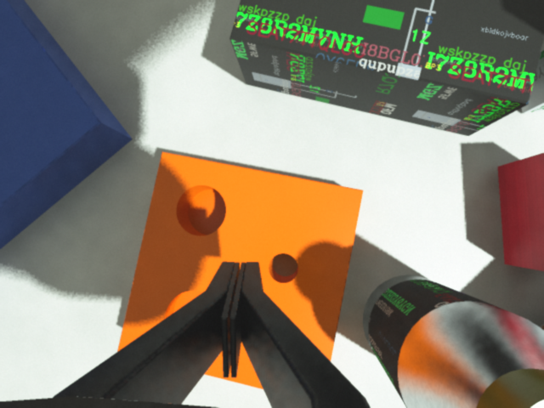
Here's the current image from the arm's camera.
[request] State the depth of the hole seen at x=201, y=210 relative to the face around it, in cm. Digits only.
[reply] 1.8
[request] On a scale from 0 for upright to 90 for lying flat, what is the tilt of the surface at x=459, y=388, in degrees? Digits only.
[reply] 30
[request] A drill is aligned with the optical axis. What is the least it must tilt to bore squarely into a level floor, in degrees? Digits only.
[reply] 6
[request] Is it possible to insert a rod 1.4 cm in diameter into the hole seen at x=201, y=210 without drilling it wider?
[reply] Yes
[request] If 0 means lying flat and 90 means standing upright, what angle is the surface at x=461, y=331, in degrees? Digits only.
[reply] 60
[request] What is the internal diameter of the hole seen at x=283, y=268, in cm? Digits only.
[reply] 1.5
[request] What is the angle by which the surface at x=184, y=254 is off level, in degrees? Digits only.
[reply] 0
